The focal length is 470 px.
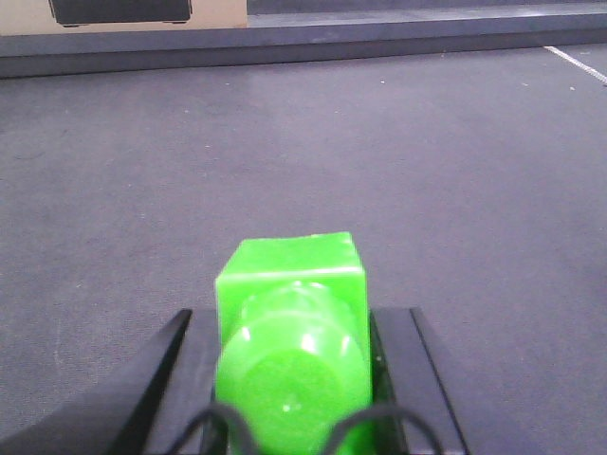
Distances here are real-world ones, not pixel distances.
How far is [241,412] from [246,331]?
0.048 feet

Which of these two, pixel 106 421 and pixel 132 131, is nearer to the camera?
pixel 106 421

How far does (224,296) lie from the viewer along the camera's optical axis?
0.331ft

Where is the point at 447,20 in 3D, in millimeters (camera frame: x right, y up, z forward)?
(350, 422, 1068)

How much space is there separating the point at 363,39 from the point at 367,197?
0.51 m

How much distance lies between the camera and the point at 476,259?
1.949ft

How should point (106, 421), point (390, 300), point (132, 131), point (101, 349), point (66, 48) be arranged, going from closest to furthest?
point (106, 421) → point (101, 349) → point (390, 300) → point (132, 131) → point (66, 48)

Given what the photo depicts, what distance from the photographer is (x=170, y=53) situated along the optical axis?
956 mm

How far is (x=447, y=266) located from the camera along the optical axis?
581 mm

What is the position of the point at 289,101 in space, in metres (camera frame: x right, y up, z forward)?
(-0.006, 0.200, 0.895)

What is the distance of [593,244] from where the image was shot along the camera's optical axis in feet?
2.06

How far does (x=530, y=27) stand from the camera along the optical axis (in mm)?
1140

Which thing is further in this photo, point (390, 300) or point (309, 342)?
point (390, 300)

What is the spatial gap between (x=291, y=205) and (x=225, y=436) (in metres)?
0.58

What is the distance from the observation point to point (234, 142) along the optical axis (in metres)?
0.77

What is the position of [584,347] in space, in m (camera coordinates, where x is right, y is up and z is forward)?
(0.309, -0.149, 0.498)

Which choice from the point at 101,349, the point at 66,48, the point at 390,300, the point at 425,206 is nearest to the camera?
the point at 101,349

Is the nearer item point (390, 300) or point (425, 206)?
point (390, 300)

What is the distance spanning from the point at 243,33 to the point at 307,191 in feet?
1.50

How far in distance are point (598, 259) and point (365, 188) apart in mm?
314

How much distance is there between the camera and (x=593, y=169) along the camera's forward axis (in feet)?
2.53

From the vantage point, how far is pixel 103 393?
0.08 m

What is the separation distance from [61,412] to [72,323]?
0.46 meters
